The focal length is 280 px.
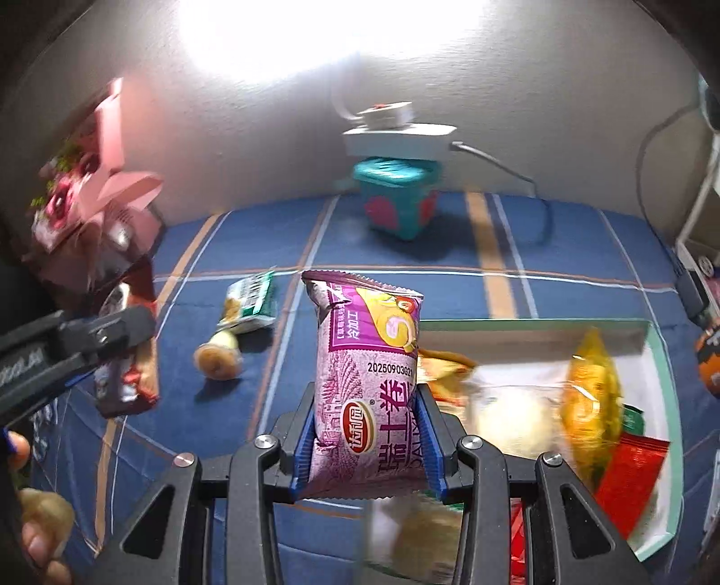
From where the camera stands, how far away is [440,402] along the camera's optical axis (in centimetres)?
16.8

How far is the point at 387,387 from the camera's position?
0.094 meters

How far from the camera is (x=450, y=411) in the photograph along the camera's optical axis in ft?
0.544

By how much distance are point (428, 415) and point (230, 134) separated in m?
0.430

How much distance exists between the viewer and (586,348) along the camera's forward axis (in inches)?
6.31

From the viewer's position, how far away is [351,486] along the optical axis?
3.36 inches

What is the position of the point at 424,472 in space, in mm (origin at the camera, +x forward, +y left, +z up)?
(89, -22, -58)

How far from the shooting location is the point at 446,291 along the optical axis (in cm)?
26.4

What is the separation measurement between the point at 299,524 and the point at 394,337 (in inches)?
6.90

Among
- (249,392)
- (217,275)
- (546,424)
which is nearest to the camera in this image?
(546,424)

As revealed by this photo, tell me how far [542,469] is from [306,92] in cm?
40.2

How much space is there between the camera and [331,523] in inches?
6.45

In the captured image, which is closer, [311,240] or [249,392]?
[249,392]

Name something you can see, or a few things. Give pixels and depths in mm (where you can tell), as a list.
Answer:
- white power strip (401, 135): 233 mm
- yellow bag (590, 401): 142 mm
- green-white packet (248, 302): 258 mm
- pink flower bouquet (90, 198)
- purple Swiss-roll packet (367, 378): 94 mm
- green-rimmed snack box (655, 360)

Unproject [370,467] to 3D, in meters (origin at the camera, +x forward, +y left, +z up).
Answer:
(0.085, -0.002, -0.052)

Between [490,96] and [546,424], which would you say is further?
[490,96]

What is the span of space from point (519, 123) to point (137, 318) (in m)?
0.429

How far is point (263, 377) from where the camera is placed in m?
0.240
